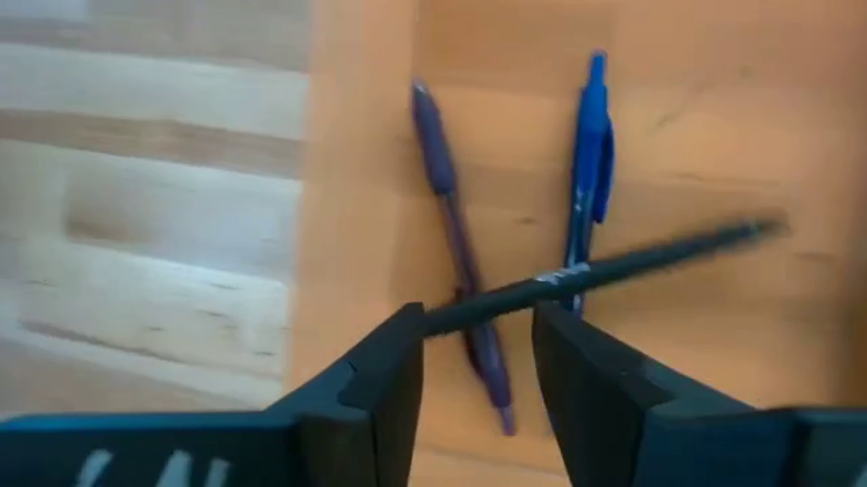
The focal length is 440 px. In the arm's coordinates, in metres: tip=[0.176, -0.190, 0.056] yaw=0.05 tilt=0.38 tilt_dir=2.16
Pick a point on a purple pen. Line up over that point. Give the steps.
Purple pen: pixel (458, 253)
Where the gripper would land: (500, 292)
Offset right in the picture ≈ -0.017 m
Offset up in the picture ≈ 0.013 m
Picture right, in the arm's axes = (cos(yaw), sin(yaw)) = (cos(0.05), sin(0.05)) = (0.999, 0.050)
Picture up, in the arm's axes = (-sin(yaw), cos(yaw)) = (-0.050, 0.999)
Move = offset right × picture right + offset up × picture up = -0.017 × (0.999, 0.050) + 0.013 × (-0.050, 0.999) = (-0.018, 0.012) m
Target = tip + move = (0.176, -0.190) + (-0.018, 0.012) = (0.158, -0.178) m
Length of the move = √((-0.018)² + 0.012²) = 0.022 m
Lined up before the move (within 0.02 m)? 0.022 ≥ 0.02, so no
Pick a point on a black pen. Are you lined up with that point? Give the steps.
Black pen: pixel (595, 275)
Where the gripper would land: (500, 292)
Offset right in the picture ≈ 0.034 m
Offset up in the picture ≈ 0.005 m
Picture right, in the arm's axes = (cos(yaw), sin(yaw)) = (cos(0.05), sin(0.05)) = (0.999, 0.050)
Picture up, in the arm's axes = (-sin(yaw), cos(yaw)) = (-0.050, 0.999)
Move = offset right × picture right + offset up × picture up = 0.034 × (0.999, 0.050) + 0.005 × (-0.050, 0.999) = (0.034, 0.007) m
Target = tip + move = (0.176, -0.190) + (0.034, 0.007) = (0.210, -0.183) m
Length of the move = √(0.034² + 0.007²) = 0.035 m
Lined up (within 0.02 m)? 0.035 ≥ 0.02, so no
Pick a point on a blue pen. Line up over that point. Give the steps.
Blue pen: pixel (587, 153)
Where the gripper would land: (500, 292)
Offset right in the picture ≈ 0.031 m
Offset up in the picture ≈ 0.051 m
Picture right, in the arm's axes = (cos(yaw), sin(yaw)) = (cos(0.05), sin(0.05)) = (0.999, 0.050)
Picture up, in the arm's axes = (-sin(yaw), cos(yaw)) = (-0.050, 0.999)
Move = offset right × picture right + offset up × picture up = 0.031 × (0.999, 0.050) + 0.051 × (-0.050, 0.999) = (0.028, 0.052) m
Target = tip + move = (0.176, -0.190) + (0.028, 0.052) = (0.204, -0.138) m
Length of the move = √(0.028² + 0.052²) = 0.059 m
Lined up before the move (within 0.02 m)? 0.059 ≥ 0.02, so no
